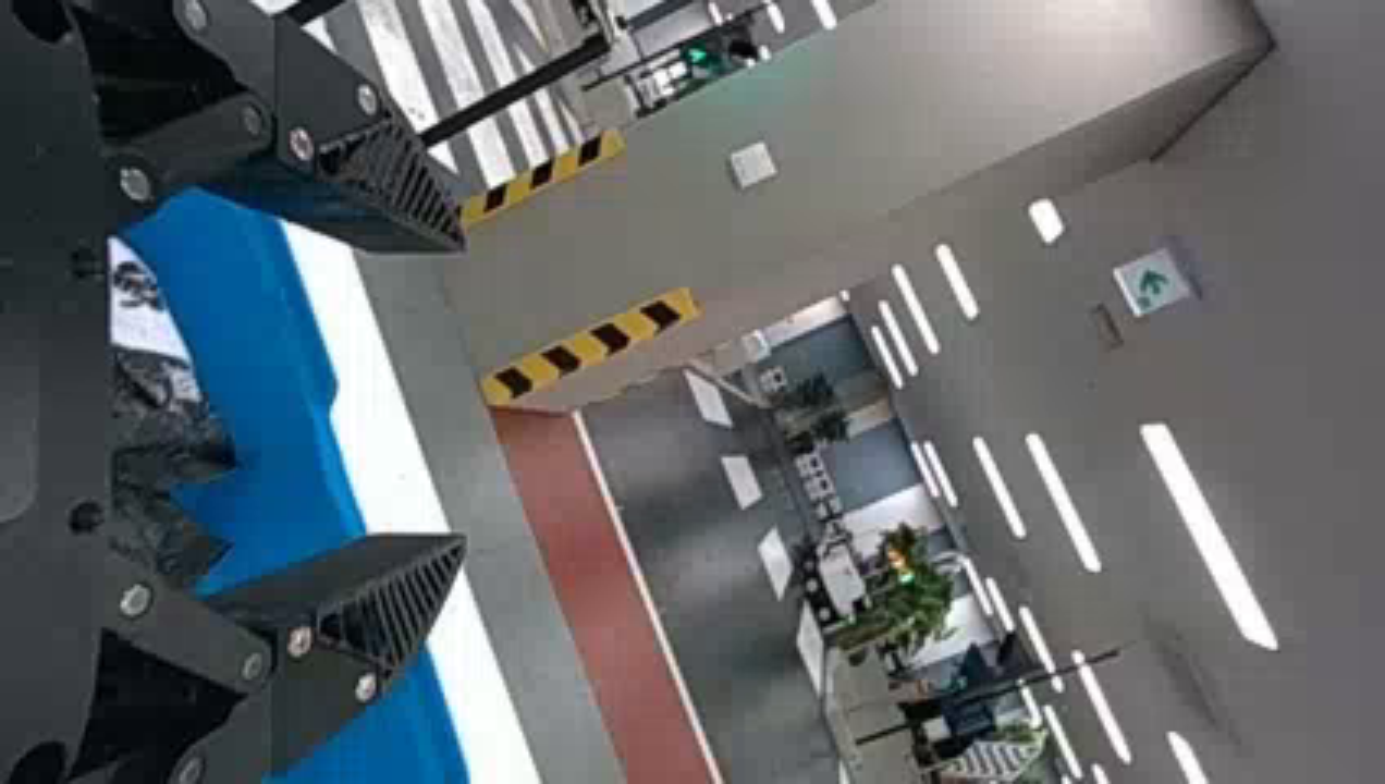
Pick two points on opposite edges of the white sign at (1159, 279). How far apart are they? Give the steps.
True size ≈ 23.7 cm
Edges: (1125, 294), (1179, 271)
Size in pixels = √((1179 - 1125)² + (294 - 271)²) = 59 px
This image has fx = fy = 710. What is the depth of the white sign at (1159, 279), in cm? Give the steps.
Distance = focal length × true size / size in pixels = 710 × 23.7 / 59 = 285.2 cm
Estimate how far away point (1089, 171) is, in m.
2.709
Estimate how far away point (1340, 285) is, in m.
2.243
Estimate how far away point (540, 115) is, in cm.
538.0
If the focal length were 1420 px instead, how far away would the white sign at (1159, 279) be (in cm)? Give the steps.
Distance = focal length × true size / size in pixels = 1420 × 23.7 / 59 = 570.4 cm
